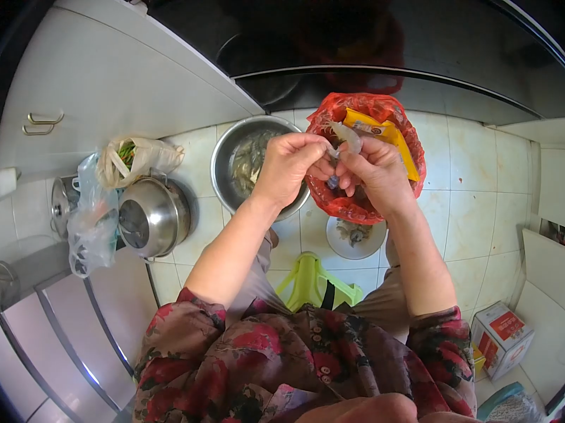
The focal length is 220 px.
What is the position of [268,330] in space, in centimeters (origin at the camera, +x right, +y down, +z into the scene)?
(-2.2, 17.5, 28.4)

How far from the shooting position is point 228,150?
695 millimetres

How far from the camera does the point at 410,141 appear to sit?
0.404 metres

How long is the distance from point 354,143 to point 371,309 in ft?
1.160

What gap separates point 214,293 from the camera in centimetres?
30.2

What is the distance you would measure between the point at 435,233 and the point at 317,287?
50.8 cm

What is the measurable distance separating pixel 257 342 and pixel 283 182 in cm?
20.8

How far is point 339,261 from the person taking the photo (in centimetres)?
76.5

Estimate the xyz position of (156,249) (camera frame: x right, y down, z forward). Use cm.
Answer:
(-43.0, 12.5, 64.4)

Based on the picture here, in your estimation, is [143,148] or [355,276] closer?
[143,148]

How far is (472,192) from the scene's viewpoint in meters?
0.622

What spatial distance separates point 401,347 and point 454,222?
2.276ft

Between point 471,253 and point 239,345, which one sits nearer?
point 239,345

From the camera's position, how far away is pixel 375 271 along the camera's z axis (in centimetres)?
75.4

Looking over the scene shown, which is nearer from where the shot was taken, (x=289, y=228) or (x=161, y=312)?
(x=161, y=312)

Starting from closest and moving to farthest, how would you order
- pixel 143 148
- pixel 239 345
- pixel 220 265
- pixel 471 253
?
pixel 239 345 → pixel 220 265 → pixel 143 148 → pixel 471 253

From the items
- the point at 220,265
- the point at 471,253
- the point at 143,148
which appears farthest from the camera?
the point at 471,253

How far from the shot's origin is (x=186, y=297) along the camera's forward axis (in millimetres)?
291

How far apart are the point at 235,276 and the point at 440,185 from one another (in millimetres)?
765

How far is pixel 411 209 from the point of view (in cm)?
23.8

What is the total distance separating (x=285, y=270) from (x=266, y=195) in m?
0.570

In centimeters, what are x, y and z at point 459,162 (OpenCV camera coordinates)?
(67.4, -20.0, 61.4)

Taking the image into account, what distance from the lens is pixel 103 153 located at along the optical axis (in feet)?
1.754
